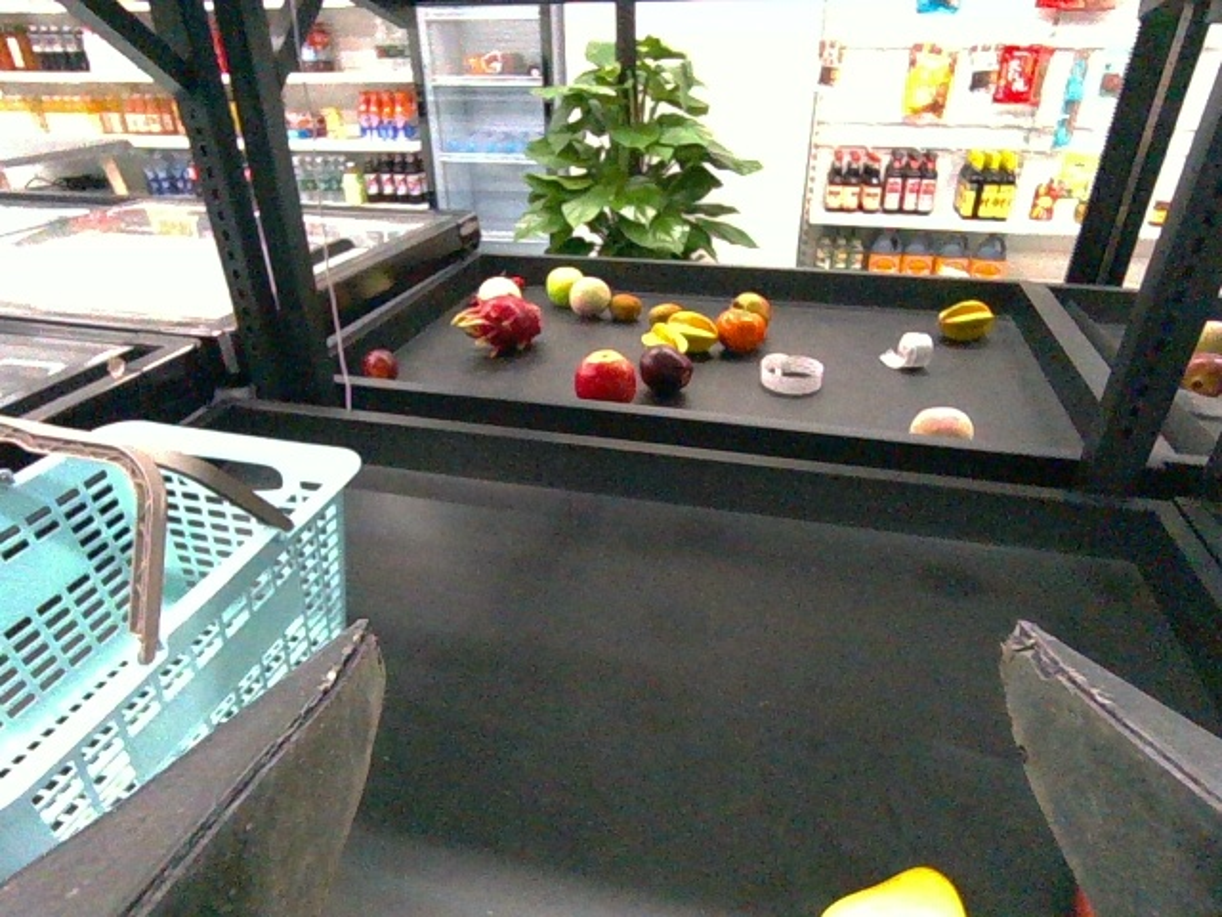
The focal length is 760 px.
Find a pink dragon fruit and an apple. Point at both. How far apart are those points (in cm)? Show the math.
Pink dragon fruit: at (503, 323), depth: about 131.4 cm
Apple: at (604, 377), depth: about 114.6 cm
Offset in the image plane: about 20.9 cm
Depth offset = 131.4 - 114.6 = 16.8 cm
Straight-line distance = sqrt(offset in the image plane^2 + depth offset^2) = sqrt(20.9^2 + 16.8^2) = 26.8 cm
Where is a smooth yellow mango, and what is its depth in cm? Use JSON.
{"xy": [909, 887], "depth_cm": 47.5}
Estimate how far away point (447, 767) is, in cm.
60.7
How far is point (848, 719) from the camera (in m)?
0.648
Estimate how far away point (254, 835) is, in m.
0.070
